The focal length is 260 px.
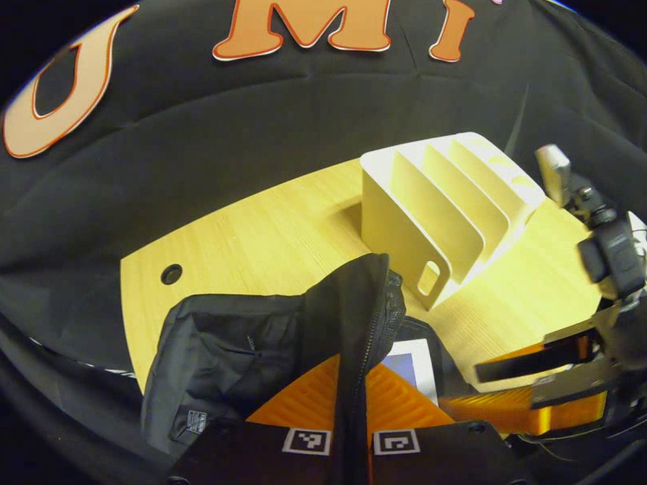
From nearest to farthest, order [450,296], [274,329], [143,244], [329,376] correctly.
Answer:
[329,376] → [274,329] → [450,296] → [143,244]

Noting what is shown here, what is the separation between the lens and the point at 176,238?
0.565 m

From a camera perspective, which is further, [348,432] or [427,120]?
[427,120]

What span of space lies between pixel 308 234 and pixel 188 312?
0.978ft

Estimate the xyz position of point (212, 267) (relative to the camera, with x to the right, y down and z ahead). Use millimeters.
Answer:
(-230, 54, 495)

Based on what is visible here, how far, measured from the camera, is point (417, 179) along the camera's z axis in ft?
1.285

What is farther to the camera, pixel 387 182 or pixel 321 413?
pixel 387 182

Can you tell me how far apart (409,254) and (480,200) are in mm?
167

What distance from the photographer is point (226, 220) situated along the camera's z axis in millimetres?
592

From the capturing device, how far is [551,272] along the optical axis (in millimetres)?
418

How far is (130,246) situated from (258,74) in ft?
1.723

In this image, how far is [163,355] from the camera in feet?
0.955

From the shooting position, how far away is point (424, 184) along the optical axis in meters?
0.380

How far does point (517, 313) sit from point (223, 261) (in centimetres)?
59.6

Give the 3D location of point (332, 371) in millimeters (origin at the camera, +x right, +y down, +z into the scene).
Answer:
(3, 72, 113)

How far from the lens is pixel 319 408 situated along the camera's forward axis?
0.081m

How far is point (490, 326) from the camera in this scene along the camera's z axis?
358mm
